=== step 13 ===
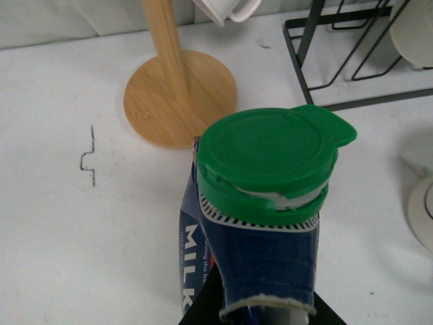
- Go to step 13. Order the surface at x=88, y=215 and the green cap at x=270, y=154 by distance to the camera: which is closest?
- the green cap at x=270, y=154
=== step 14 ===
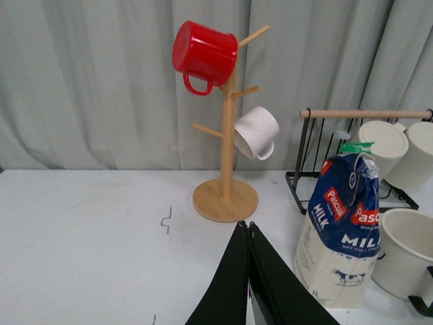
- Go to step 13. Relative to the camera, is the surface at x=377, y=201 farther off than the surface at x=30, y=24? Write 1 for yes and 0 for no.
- 0
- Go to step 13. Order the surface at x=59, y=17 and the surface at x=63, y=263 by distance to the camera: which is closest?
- the surface at x=63, y=263
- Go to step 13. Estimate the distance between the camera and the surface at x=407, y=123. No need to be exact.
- approximately 290 millimeters
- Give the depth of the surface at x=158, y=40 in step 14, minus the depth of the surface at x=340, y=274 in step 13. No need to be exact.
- 210 millimeters
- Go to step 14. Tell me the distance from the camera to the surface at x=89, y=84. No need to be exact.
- approximately 490 millimeters
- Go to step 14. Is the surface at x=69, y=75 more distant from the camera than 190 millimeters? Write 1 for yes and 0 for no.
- 1
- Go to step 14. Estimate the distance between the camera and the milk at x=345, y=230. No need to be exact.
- approximately 268 millimeters
